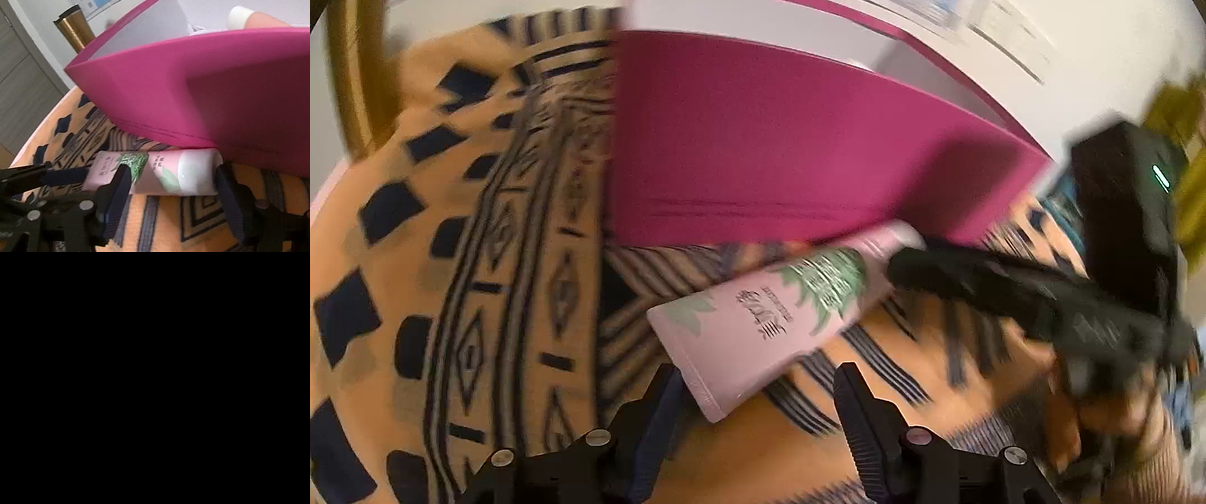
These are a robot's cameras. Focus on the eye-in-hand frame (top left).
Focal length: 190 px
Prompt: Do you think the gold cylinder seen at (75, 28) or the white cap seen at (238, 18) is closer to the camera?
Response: The white cap

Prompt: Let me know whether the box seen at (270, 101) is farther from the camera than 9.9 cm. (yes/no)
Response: No

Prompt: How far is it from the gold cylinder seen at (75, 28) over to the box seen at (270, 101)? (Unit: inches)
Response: 19 in

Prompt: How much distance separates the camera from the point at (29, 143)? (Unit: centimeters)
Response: 40 cm

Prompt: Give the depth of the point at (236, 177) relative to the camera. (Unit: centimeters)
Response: 12 cm

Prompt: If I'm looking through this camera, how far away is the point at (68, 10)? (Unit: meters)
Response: 0.37 m

